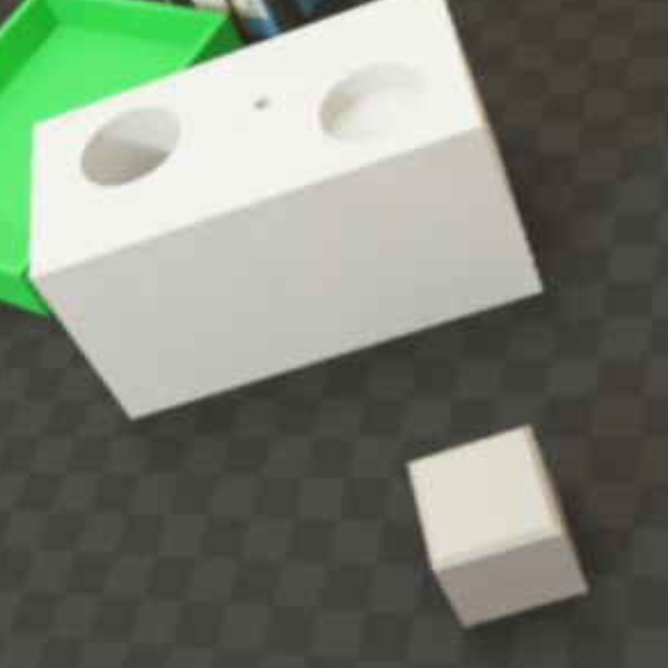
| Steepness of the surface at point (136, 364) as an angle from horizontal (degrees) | 90 |
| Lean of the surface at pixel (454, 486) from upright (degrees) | 90 |
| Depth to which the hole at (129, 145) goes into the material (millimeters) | 19 |
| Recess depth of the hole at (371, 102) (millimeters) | 8 |
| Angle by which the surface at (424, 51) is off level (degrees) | 0 |
